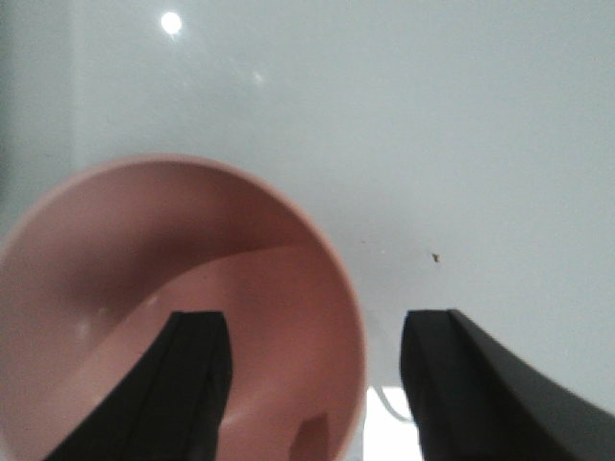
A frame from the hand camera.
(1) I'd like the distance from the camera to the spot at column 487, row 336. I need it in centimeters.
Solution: Estimated at 9.0 cm.
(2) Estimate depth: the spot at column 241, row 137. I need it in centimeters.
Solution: Maybe 22.1 cm.
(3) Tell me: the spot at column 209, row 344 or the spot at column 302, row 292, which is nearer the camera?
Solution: The spot at column 209, row 344 is closer.
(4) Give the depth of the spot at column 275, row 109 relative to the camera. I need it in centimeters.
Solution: Maybe 22.1 cm.
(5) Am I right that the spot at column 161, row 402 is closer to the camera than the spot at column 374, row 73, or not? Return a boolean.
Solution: True
